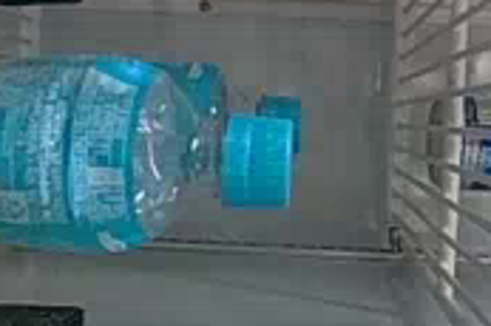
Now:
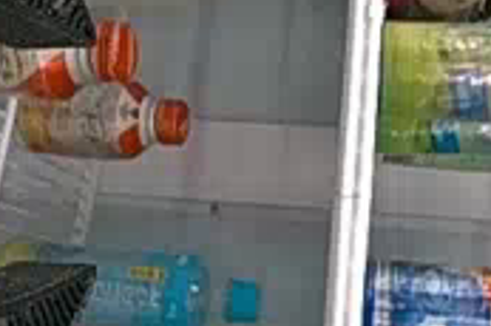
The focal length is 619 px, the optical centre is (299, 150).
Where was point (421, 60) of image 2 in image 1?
out of view
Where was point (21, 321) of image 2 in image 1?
on the gripper
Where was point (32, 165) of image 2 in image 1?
out of view
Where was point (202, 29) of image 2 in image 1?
out of view
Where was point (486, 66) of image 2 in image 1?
out of view
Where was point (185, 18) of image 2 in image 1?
out of view
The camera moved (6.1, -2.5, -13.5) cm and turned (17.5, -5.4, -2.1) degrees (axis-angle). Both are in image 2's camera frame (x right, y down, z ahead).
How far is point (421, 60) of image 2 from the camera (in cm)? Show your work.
Match in image 1: out of view, so can't triangulate
Estimated depth ≈ 33.5 cm
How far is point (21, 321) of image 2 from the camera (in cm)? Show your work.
Match in image 1: it moves with the camera, so can't triangulate
Estimated depth ≈ 15.1 cm
